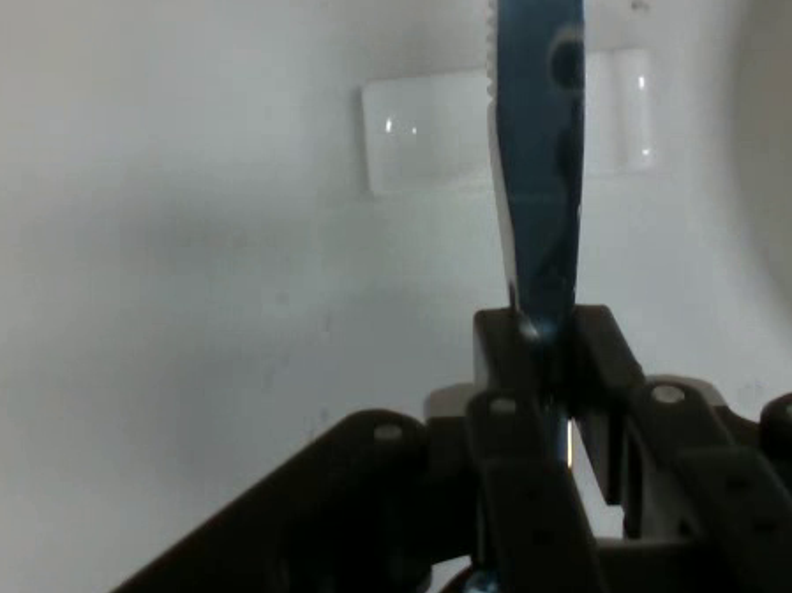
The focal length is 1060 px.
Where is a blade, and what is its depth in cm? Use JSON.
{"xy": [540, 9], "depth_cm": 16.6}
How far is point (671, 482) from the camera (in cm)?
12.4
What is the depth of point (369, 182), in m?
0.29
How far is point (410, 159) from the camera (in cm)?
28.3
